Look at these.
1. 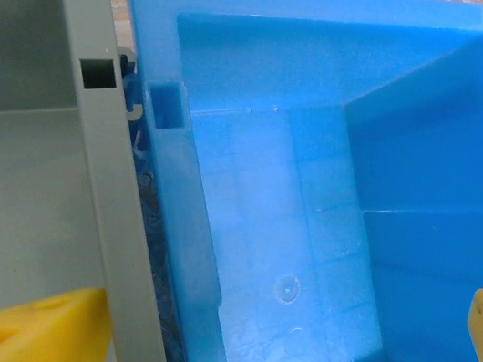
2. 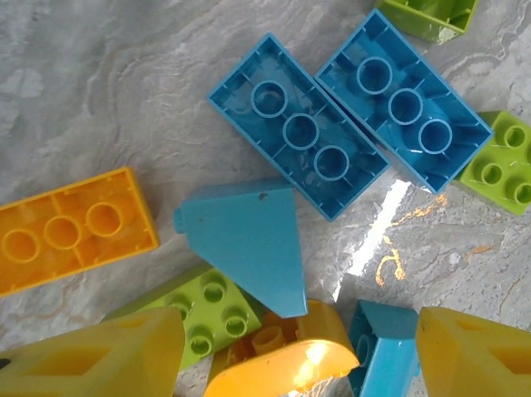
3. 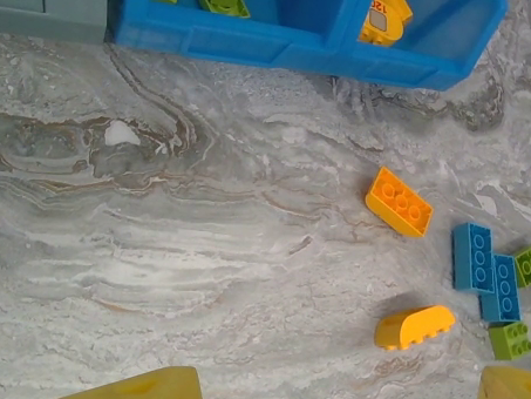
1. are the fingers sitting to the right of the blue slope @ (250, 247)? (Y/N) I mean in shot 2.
Y
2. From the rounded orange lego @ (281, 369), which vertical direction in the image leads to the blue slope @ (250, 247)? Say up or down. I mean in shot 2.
up
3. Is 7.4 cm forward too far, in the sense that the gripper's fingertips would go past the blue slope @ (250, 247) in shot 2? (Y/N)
Y
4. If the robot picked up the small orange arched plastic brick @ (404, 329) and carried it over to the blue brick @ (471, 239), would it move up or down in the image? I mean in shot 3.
up
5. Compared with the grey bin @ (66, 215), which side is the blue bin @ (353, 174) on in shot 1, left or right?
right
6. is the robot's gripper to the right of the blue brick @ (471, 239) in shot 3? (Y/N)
N
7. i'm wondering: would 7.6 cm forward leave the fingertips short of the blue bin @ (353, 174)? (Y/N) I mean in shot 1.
Y
